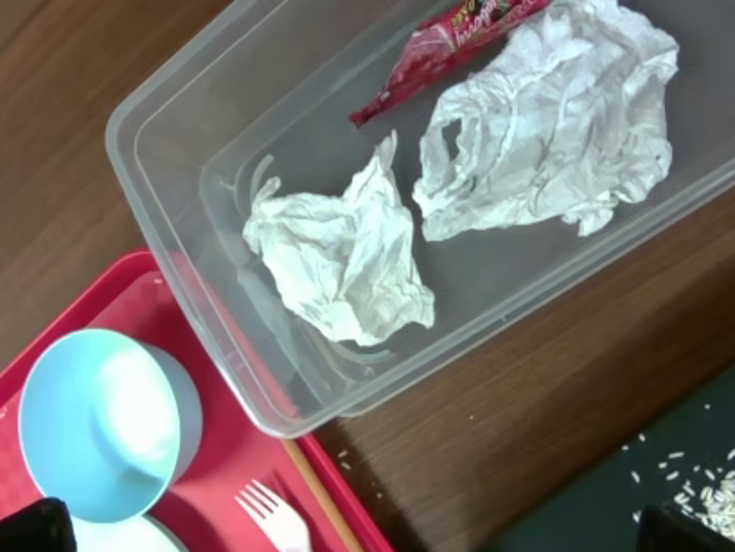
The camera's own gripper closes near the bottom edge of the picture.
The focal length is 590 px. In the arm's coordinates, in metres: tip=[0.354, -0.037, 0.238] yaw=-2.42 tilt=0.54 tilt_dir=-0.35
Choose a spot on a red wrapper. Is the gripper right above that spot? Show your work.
Red wrapper: at (448, 40)
Where the gripper would land: (473, 392)
Error right in the image ≈ -0.010 m
Error up in the image ≈ 0.194 m
Image right, in the arm's axes = (cos(yaw), sin(yaw)) = (cos(-2.42), sin(-2.42)) = (-0.751, -0.661)
Image up, in the arm's axes = (-sin(yaw), cos(yaw)) = (0.661, -0.751)
Move = error right × image right + error up × image up = -0.010 × (-0.751, -0.661) + 0.194 × (0.661, -0.751) = (0.136, -0.139) m
Goal = tip + move = (0.354, -0.037) + (0.136, -0.139) = (0.490, -0.176) m
Distance to move = √(0.136² + (-0.139)²) = 0.194 m
Lined up (within 0.02 m)? 0.194 ≥ 0.02, so no
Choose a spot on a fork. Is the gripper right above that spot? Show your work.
Fork: at (272, 513)
Where the gripper would land: (473, 392)
Error right in the image ≈ -0.121 m
Error up in the image ≈ -0.077 m
Image right, in the arm's axes = (cos(yaw), sin(yaw)) = (cos(-2.42), sin(-2.42)) = (-0.751, -0.661)
Image up, in the arm's axes = (-sin(yaw), cos(yaw)) = (0.661, -0.751)
Move = error right × image right + error up × image up = -0.121 × (-0.751, -0.661) + (-0.077) × (0.661, -0.751) = (0.040, 0.138) m
Goal = tip + move = (0.354, -0.037) + (0.040, 0.138) = (0.394, 0.101) m
Distance to move = √(0.040² + 0.138²) = 0.144 m
Lined up (within 0.02 m)? 0.144 ≥ 0.02, so no
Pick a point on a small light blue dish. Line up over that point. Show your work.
Small light blue dish: at (112, 407)
Where the gripper would land: (473, 392)
Error right in the image ≈ -0.243 m
Error up in the image ≈ -0.017 m
Image right, in the arm's axes = (cos(yaw), sin(yaw)) = (cos(-2.42), sin(-2.42)) = (-0.751, -0.661)
Image up, in the arm's axes = (-sin(yaw), cos(yaw)) = (0.661, -0.751)
Move = error right × image right + error up × image up = -0.243 × (-0.751, -0.661) + (-0.017) × (0.661, -0.751) = (0.171, 0.173) m
Goal = tip + move = (0.354, -0.037) + (0.171, 0.173) = (0.525, 0.136) m
Distance to move = √(0.171² + 0.173²) = 0.243 m
Lined up before the move (within 0.02 m)? 0.243 ≥ 0.02, so no
